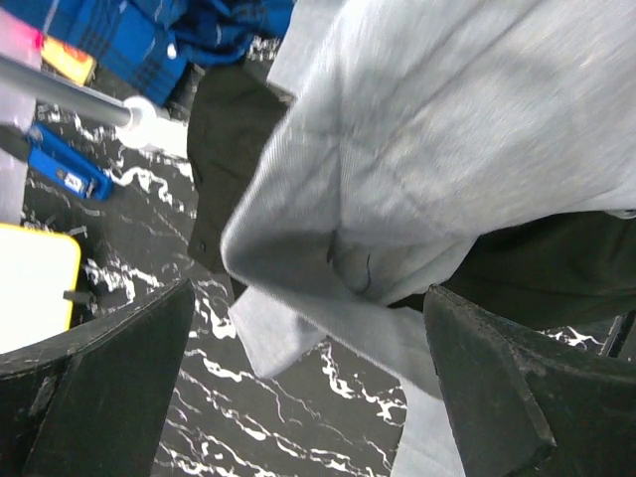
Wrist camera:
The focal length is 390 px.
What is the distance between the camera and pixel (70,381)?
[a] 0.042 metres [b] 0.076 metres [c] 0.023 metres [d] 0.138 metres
b
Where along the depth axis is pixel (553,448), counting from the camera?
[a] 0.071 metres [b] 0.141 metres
a
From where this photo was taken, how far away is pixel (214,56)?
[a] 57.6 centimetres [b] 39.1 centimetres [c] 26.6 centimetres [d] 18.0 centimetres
b
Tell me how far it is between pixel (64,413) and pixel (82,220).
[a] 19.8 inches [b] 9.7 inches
a
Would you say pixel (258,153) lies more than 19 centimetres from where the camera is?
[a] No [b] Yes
b
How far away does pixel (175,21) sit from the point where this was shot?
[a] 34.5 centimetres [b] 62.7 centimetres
a
